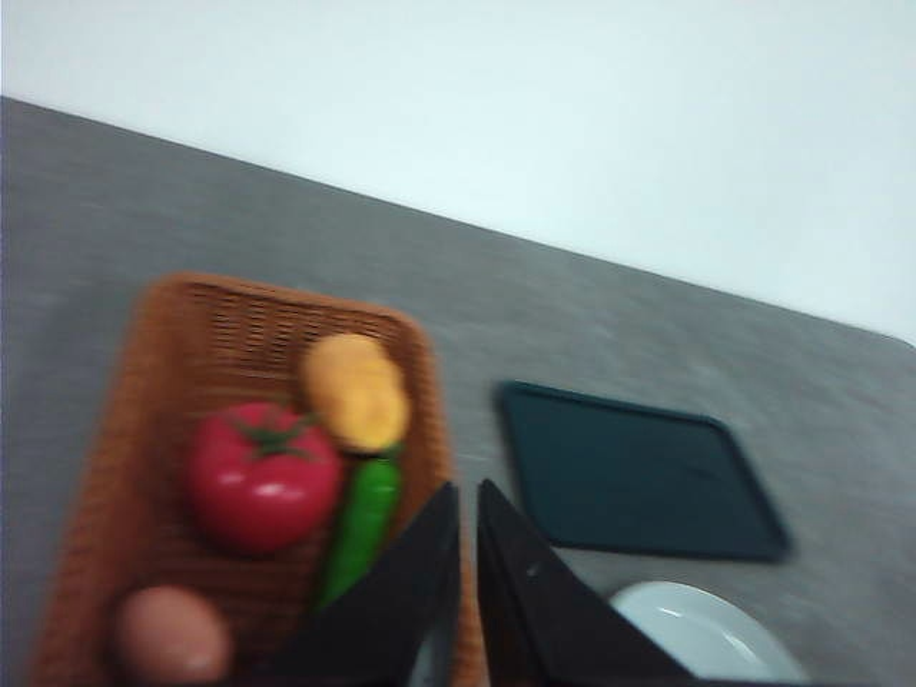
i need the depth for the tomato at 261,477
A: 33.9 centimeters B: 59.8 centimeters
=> A
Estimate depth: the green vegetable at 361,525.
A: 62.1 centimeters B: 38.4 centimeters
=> B
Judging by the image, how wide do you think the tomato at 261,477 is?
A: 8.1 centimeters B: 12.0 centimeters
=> A
